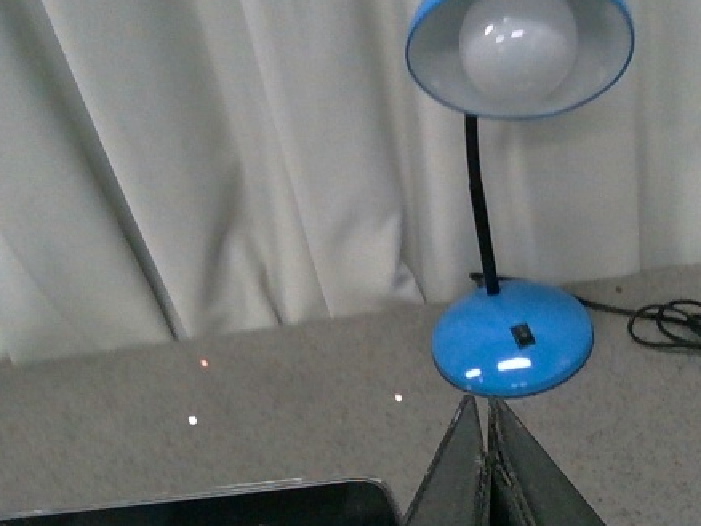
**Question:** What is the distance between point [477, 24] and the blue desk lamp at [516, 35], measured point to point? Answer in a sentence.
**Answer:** The distance is about 2.1 cm.

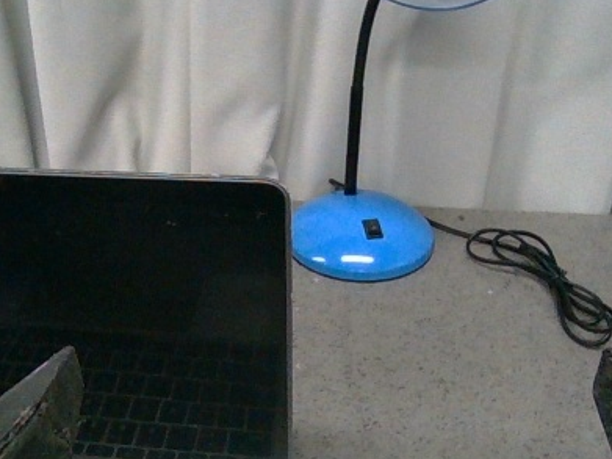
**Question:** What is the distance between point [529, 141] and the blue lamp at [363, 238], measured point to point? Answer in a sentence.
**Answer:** The distance is about 21.9 cm.

